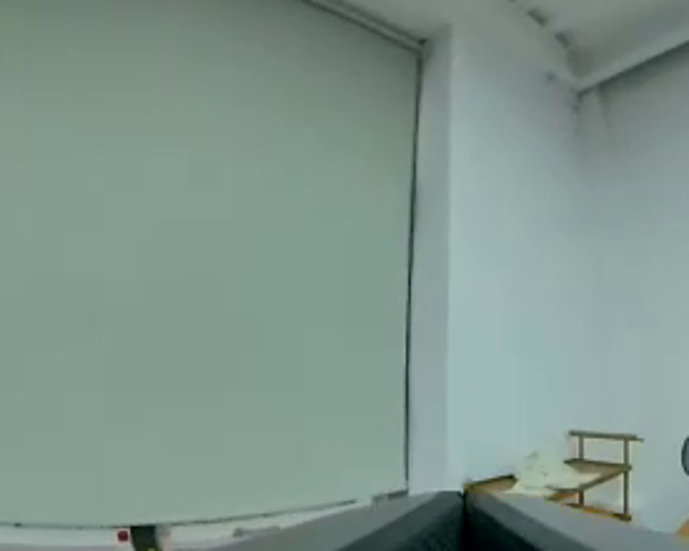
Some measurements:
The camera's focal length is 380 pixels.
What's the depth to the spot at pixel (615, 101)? 6.8 feet
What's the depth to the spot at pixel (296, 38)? 5.5 feet
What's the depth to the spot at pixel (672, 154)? 5.4 feet
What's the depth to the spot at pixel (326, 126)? 5.5 feet
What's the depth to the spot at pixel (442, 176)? 5.3 feet
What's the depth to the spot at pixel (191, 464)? 3.9 feet
